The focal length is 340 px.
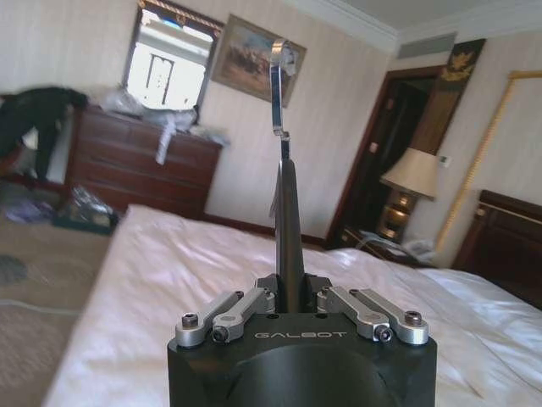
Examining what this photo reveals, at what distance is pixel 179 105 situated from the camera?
9.768ft

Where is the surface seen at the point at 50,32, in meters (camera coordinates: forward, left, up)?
(2.743, 1.837, 1.450)

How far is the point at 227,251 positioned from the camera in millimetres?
1375

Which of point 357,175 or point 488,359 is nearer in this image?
point 488,359

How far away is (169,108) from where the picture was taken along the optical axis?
2.843 meters

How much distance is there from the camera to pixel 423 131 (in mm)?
2941

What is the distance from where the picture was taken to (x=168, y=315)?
84.6cm

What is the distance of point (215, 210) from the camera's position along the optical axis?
11.899 feet

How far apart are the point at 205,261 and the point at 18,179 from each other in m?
2.447

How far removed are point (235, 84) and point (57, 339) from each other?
2623 millimetres

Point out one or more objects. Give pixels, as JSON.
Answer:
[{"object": "metal hook", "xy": [279, 88]}, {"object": "hanger", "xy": [288, 246]}]

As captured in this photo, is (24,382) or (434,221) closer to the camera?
(24,382)

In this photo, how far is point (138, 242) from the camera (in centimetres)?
118.9

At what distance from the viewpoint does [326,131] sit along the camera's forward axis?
3723 millimetres

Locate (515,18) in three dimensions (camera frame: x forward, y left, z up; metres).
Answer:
(2.378, -1.737, 1.357)

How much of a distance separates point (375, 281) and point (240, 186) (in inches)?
90.38

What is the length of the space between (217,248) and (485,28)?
107.96 inches

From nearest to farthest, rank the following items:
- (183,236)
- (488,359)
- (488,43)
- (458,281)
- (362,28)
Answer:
(488,359) < (183,236) < (458,281) < (488,43) < (362,28)
